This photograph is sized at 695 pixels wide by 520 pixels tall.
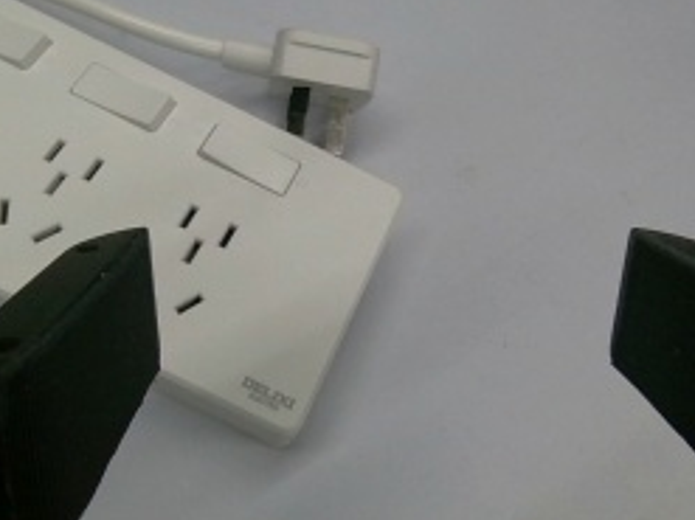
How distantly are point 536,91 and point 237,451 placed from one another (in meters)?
0.18

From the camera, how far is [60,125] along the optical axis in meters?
0.18

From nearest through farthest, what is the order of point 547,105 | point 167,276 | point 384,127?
1. point 167,276
2. point 384,127
3. point 547,105

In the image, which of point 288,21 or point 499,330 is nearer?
point 499,330

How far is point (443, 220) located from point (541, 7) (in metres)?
0.13

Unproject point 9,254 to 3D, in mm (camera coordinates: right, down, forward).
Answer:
(-92, -2, 165)

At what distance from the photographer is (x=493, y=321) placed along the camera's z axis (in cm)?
21.2

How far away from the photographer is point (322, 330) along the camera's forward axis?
173mm

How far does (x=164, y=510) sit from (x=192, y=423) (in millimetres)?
25

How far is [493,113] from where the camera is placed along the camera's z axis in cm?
24.7

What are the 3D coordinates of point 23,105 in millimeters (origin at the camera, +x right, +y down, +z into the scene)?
(-97, -47, 183)

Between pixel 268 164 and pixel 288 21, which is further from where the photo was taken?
pixel 288 21

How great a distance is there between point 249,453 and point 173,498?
0.02 metres

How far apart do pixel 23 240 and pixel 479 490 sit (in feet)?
0.50

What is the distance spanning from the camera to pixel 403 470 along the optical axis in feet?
0.61

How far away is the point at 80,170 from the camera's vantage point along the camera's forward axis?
17.8cm

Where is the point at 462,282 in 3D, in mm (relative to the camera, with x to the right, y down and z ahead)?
(41, 8, 215)

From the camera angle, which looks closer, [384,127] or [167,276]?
[167,276]

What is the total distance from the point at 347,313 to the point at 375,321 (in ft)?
0.09

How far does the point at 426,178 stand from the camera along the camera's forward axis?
22.9cm

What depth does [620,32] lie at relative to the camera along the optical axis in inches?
11.04

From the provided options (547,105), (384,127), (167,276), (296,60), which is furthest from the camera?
(547,105)

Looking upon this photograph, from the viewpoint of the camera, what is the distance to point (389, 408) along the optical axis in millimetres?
193
